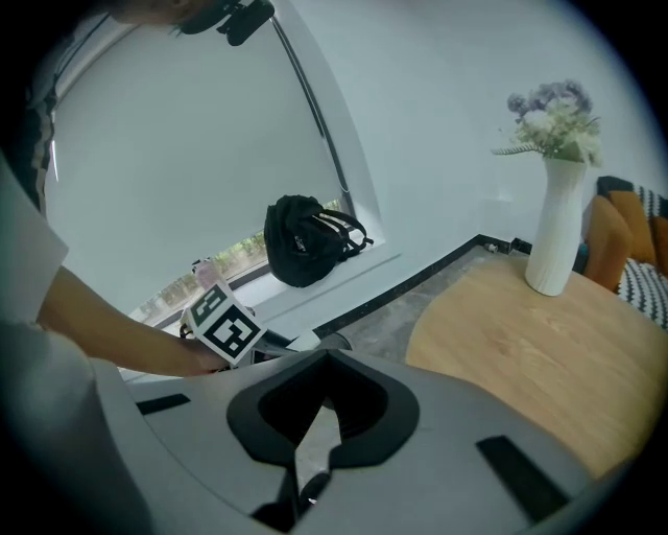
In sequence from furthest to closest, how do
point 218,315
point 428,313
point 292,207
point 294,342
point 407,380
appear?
1. point 292,207
2. point 294,342
3. point 428,313
4. point 218,315
5. point 407,380

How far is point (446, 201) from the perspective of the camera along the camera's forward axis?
0.752 metres

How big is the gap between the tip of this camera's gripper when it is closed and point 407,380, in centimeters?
6.2

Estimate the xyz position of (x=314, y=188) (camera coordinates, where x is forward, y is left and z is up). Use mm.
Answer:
(764, 79, 430)

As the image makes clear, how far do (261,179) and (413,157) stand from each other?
0.734 m

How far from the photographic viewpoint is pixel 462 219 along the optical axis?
858 mm

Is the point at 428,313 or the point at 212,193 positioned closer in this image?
the point at 428,313

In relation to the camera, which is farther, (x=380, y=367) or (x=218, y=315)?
(x=218, y=315)

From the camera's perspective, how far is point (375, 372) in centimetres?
7.3

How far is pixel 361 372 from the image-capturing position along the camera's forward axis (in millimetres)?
74

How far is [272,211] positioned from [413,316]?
2.646 feet

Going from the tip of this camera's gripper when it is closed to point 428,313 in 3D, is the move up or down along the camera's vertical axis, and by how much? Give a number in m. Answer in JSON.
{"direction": "down", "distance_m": 0.023}

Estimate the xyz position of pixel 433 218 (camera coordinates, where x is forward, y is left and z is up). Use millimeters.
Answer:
(766, -579, 293)

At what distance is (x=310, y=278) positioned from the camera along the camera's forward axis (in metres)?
0.592

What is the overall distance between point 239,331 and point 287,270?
0.404m

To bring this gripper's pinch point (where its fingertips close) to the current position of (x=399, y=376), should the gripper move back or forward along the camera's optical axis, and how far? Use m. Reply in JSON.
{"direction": "back", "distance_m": 0.039}

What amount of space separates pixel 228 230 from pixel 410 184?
0.920 meters

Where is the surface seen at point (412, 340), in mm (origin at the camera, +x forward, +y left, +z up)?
(221, -131, -109)

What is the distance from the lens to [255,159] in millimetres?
624

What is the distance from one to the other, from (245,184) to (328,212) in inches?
17.64

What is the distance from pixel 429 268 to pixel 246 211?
109.1 centimetres

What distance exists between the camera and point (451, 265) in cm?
95.6

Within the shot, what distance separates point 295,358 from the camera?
0.090 meters

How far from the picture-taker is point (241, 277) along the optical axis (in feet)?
2.699

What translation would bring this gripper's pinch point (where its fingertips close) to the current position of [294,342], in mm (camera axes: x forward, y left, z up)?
(186, 62, -87)

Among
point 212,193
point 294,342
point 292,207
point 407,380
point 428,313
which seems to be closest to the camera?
point 407,380

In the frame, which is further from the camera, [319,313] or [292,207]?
[319,313]
